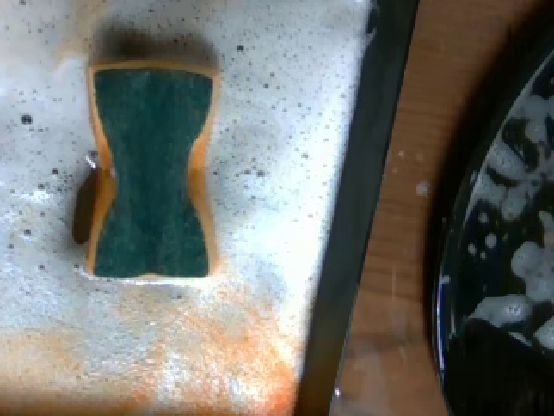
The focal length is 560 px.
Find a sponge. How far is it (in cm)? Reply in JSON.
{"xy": [150, 172], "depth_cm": 22.7}
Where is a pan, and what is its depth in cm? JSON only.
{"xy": [358, 167], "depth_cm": 26.0}
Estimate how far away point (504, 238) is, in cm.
27.5
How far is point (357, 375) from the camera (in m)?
0.29
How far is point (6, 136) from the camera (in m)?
0.24
